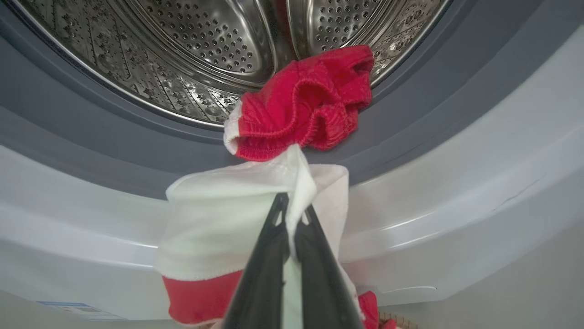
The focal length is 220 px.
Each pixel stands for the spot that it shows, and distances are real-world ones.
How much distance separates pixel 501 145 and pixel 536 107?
2.8 centimetres

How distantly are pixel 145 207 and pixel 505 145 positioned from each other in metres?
0.25

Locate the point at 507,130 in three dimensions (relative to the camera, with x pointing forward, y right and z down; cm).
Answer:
(12.8, 12.9, -1.7)

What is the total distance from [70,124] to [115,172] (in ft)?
0.14

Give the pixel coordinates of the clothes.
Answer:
(214, 228)

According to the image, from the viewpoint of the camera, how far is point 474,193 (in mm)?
160

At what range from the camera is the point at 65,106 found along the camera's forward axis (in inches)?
5.71

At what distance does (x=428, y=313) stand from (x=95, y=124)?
19.83 inches

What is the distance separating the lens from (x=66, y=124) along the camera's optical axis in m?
0.14

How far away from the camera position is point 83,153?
13.8 centimetres

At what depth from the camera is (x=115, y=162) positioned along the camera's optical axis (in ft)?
0.49

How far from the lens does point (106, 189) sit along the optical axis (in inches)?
5.83

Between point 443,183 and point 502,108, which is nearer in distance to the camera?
point 502,108

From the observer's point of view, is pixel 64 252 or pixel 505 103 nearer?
pixel 505 103

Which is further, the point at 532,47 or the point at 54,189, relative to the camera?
the point at 54,189

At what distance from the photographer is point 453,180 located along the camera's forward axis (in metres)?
0.16

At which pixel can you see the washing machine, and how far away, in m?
(456, 183), 0.157 m

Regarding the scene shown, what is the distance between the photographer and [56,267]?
0.19m

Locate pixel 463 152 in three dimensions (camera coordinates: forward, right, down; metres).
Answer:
(0.140, 0.110, -0.004)
